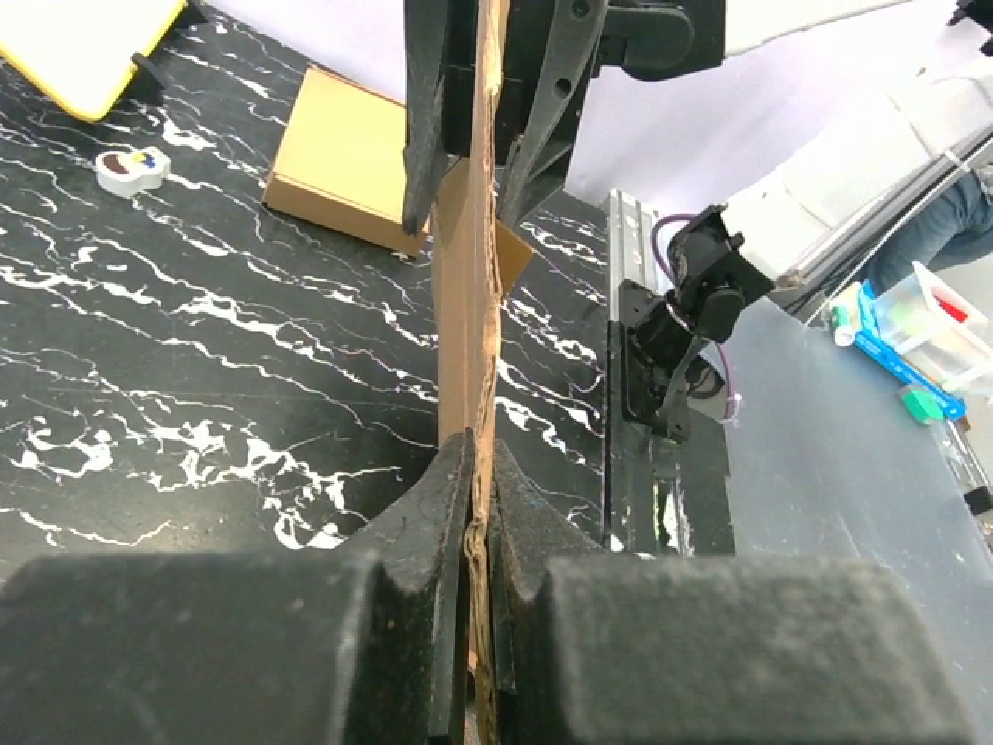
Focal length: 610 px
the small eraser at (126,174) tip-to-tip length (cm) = 4.9
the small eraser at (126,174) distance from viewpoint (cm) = 43.0
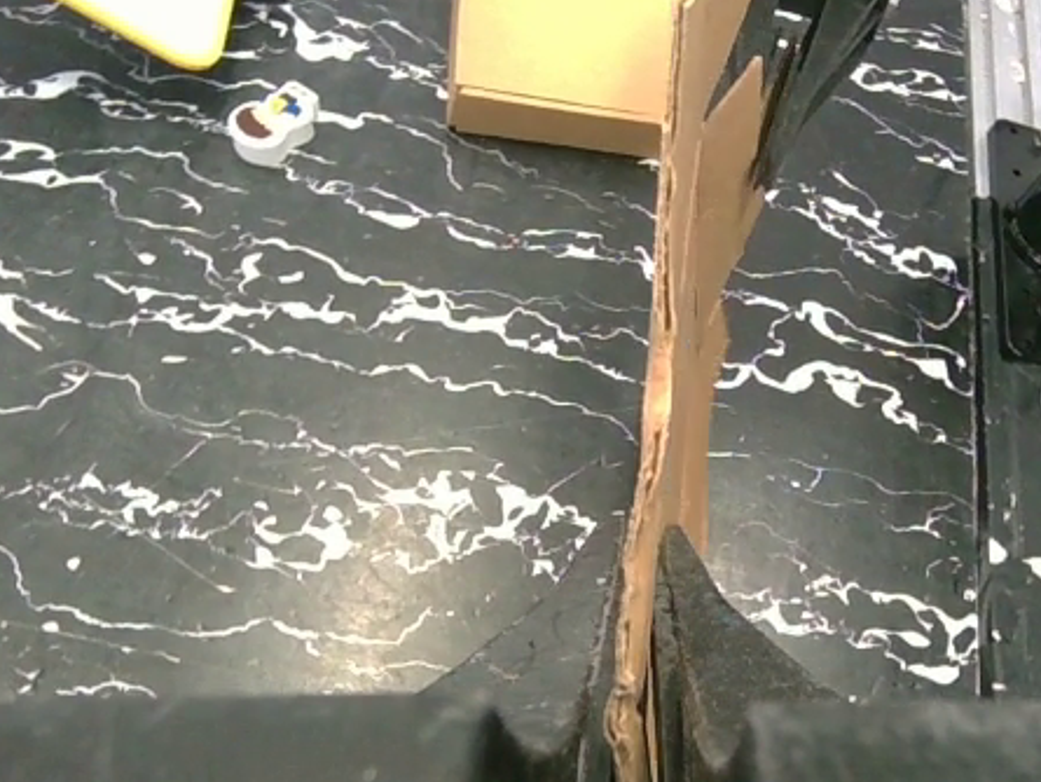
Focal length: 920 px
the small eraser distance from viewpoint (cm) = 47.8
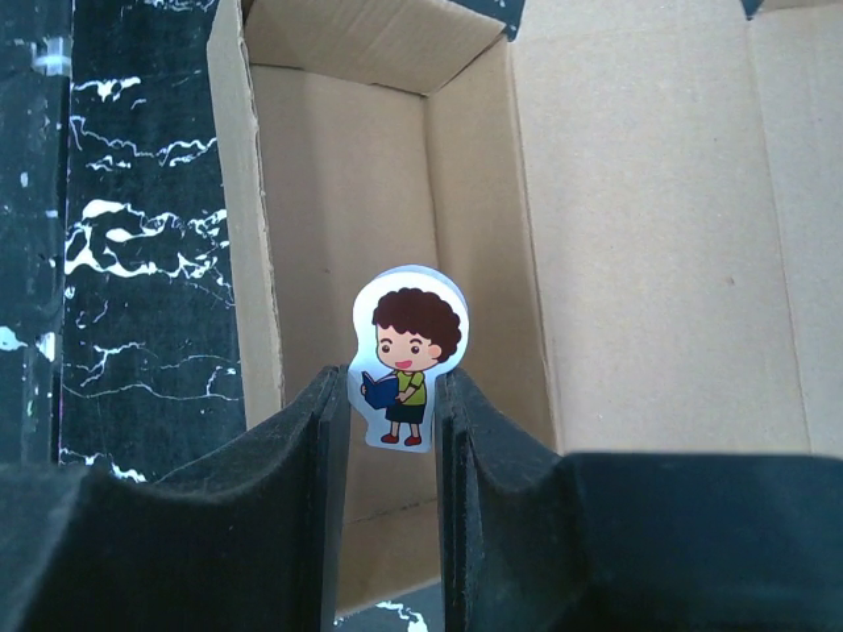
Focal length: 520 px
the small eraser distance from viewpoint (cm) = 13.4
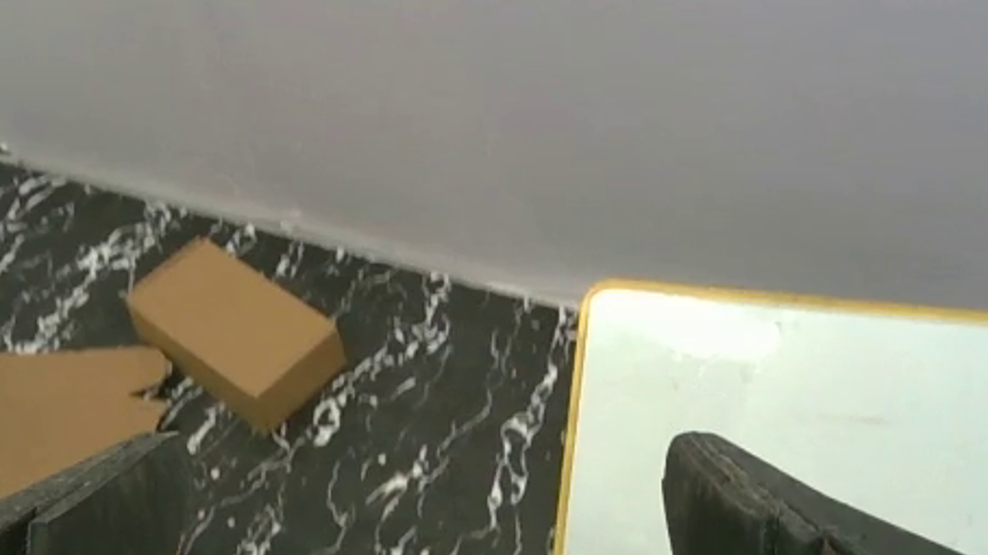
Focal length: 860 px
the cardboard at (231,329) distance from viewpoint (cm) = 71.5
